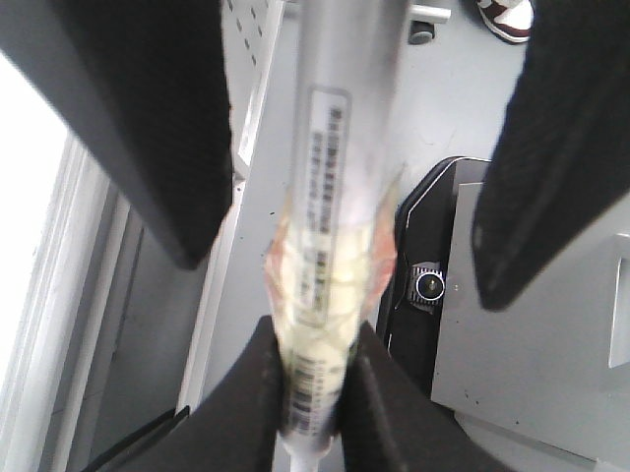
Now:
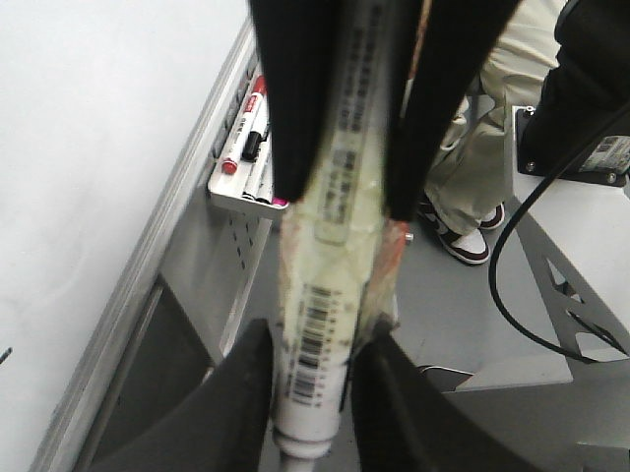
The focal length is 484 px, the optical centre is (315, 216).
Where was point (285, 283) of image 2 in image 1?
moved
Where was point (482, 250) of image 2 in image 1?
[529, 25]
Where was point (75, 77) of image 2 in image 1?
out of view
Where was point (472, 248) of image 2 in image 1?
[517, 23]
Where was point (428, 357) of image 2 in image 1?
[457, 147]
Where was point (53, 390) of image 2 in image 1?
[30, 229]
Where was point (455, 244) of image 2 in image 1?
[498, 19]
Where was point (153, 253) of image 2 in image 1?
hidden
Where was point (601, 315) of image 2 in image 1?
out of view
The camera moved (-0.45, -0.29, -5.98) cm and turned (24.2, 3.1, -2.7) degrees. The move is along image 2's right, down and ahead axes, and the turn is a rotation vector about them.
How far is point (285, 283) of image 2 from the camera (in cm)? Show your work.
In image 1: it moved, so can't triangulate
Estimated depth ≈ 9.5 cm
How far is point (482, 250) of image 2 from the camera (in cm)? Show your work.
In image 1: (529, 25)
Lens distortion: small
Corrected for the turn = (529, 25) rotated by (-24.2, -3.1, 2.7) degrees = (489, 249)
Disparity in x = 489 − 482 = 7 px, too small to triangulate
Estimated depth ≈ 123.6 cm
